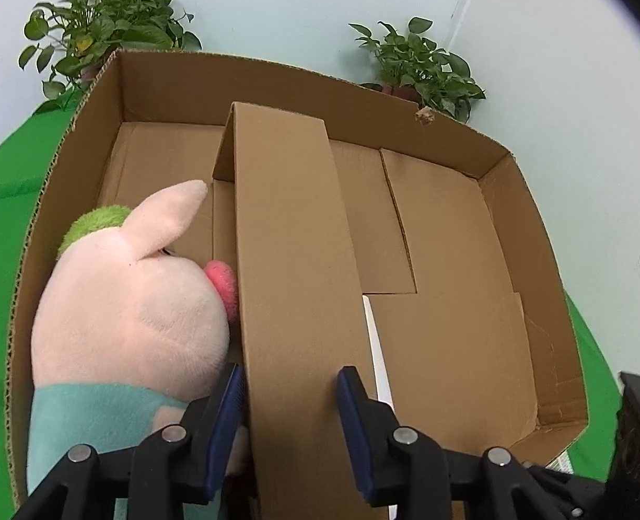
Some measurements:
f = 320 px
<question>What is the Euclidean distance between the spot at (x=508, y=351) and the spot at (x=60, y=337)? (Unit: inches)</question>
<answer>around 14.3in</answer>
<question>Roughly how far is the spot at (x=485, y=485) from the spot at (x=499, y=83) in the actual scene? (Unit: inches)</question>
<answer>around 42.2in</answer>
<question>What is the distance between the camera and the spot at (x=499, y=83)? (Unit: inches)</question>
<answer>around 30.4in</answer>
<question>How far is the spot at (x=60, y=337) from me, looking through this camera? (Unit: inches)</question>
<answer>around 3.3in</answer>
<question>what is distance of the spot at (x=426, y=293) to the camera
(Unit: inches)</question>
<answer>around 10.8in</answer>
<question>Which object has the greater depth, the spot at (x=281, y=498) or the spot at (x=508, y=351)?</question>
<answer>the spot at (x=508, y=351)</answer>
